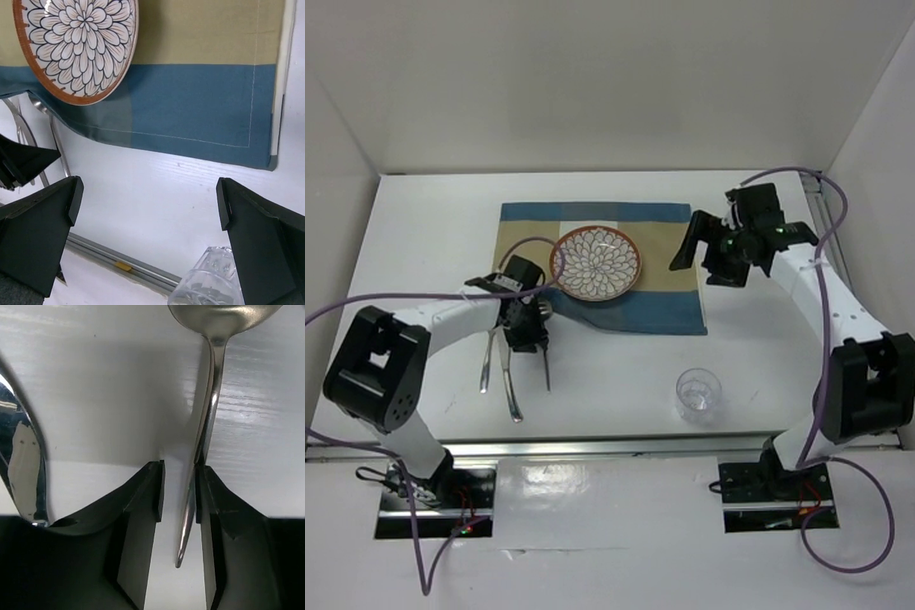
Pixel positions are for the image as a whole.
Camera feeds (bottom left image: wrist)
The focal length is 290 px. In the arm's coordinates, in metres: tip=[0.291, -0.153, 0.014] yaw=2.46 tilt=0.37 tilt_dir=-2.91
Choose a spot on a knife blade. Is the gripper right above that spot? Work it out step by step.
Knife blade: pixel (7, 450)
Going straight down, the gripper lands at: (175, 463)
Offset right in the picture ≈ -0.075 m
Offset up in the picture ≈ 0.021 m
Picture right, in the arm's axes = (cos(yaw), sin(yaw)) = (cos(2.46), sin(2.46)) = (-0.777, 0.630)
Picture up, in the arm's axes = (-sin(yaw), cos(yaw)) = (-0.630, -0.777)
Move = offset right × picture right + offset up × picture up = -0.075 × (-0.777, 0.630) + 0.021 × (-0.630, -0.777) = (0.045, -0.064) m
Goal = tip + move = (0.291, -0.153) + (0.045, -0.064) = (0.336, -0.217) m
Length of the move = √(0.045² + (-0.064)²) = 0.078 m
Lined up (within 0.02 m)? 0.078 ≥ 0.02, so no
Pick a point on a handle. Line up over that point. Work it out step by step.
Handle: pixel (188, 513)
Going straight down, the gripper lands at: (175, 463)
Offset right in the picture ≈ 0.007 m
Offset up in the picture ≈ -0.038 m
Picture right, in the arm's axes = (cos(yaw), sin(yaw)) = (cos(2.46), sin(2.46)) = (-0.777, 0.630)
Picture up, in the arm's axes = (-sin(yaw), cos(yaw)) = (-0.630, -0.777)
Move = offset right × picture right + offset up × picture up = 0.007 × (-0.777, 0.630) + (-0.038) × (-0.630, -0.777) = (0.019, 0.034) m
Goal = tip + move = (0.291, -0.153) + (0.019, 0.034) = (0.310, -0.119) m
Length of the move = √(0.019² + 0.034²) = 0.039 m
Lined up already (within 0.02 m)? 0.039 ≥ 0.02, so no
